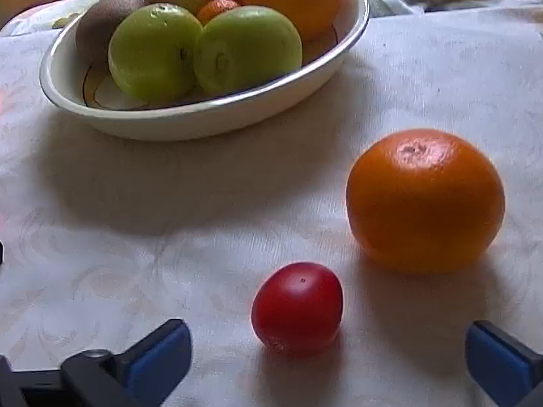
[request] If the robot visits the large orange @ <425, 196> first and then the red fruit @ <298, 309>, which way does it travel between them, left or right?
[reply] Left.
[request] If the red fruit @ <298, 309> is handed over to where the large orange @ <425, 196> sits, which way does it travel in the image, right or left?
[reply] Right.
